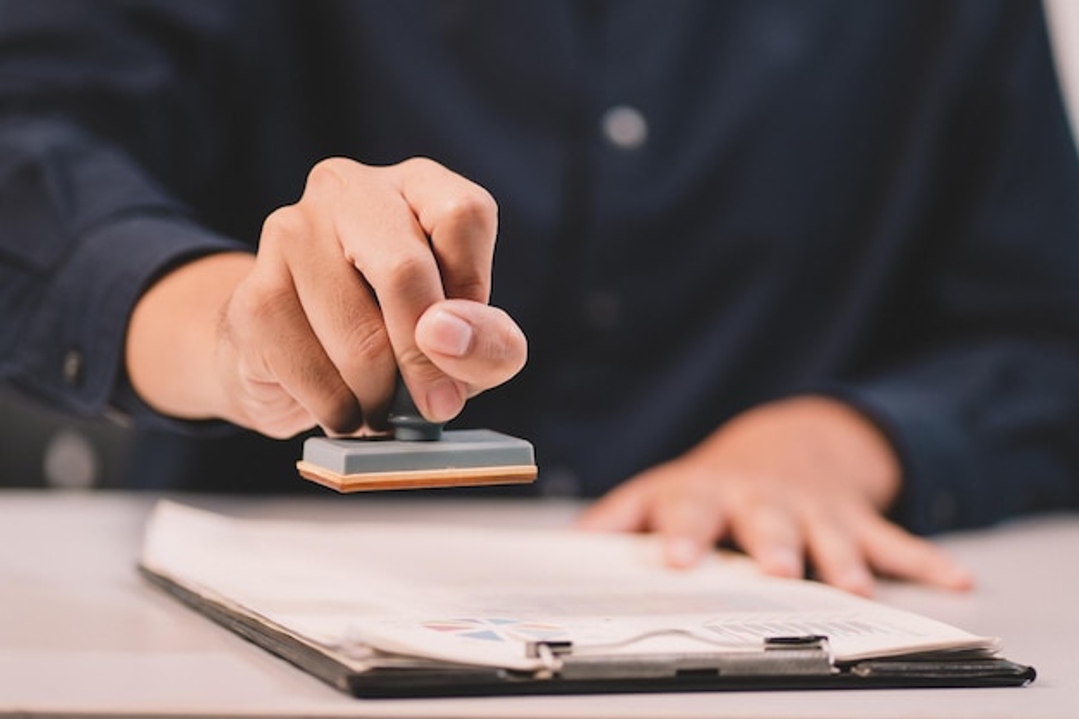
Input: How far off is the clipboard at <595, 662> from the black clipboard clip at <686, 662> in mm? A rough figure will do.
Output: 33 mm
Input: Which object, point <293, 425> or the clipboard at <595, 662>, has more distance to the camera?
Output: point <293, 425>
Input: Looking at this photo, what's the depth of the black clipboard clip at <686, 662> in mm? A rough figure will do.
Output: 777 mm
